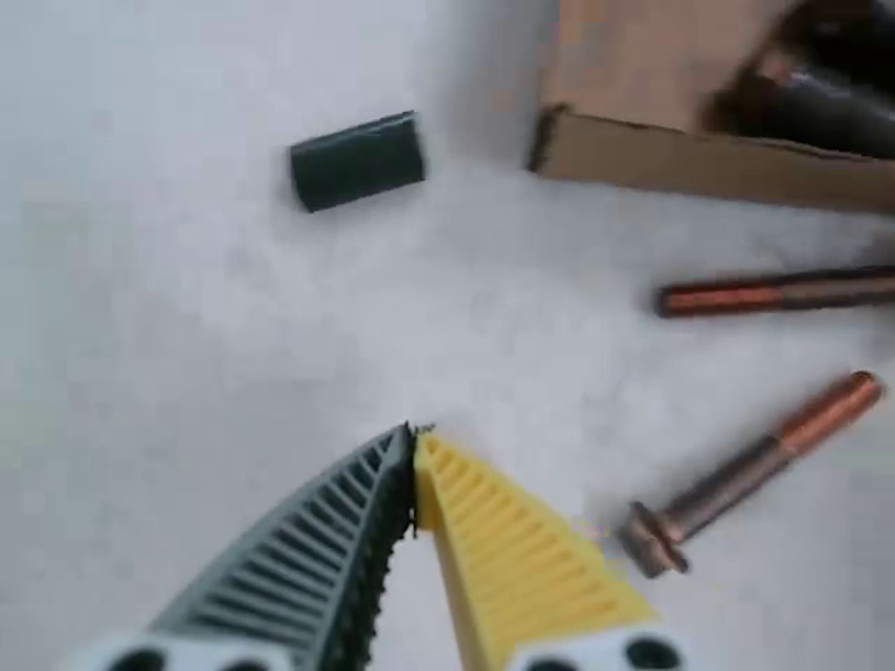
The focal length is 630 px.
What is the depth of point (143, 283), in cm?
17.5
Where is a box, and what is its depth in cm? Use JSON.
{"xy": [671, 151], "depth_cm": 14.3}
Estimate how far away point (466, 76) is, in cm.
17.2
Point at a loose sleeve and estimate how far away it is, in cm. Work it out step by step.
Position in the image: (357, 162)
Opposite edges: (291, 182), (419, 144)
Apparent span = √((419 - 291)² + (182 - 144)²) = 134 px
Physical span ≈ 3.3 cm
Distance from the camera = focal length × physical span / apparent span = 630 × 3.3 / 134 = 15.5 cm
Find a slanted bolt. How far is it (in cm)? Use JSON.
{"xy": [754, 470], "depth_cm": 15.3}
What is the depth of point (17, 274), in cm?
17.8
